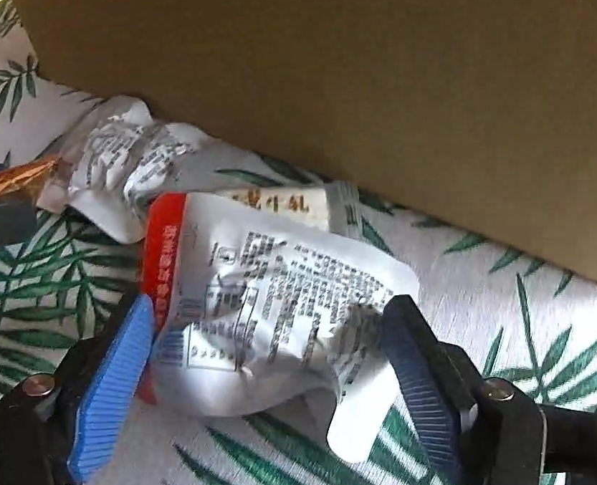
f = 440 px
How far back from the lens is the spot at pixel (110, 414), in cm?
8.0 centimeters

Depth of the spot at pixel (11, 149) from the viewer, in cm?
17.9 centimeters

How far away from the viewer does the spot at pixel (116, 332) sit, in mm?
92 millimeters

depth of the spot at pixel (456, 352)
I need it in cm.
8.9 centimeters

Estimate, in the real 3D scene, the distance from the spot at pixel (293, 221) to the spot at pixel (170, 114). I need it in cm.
9.0 centimeters

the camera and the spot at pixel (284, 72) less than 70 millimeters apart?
no

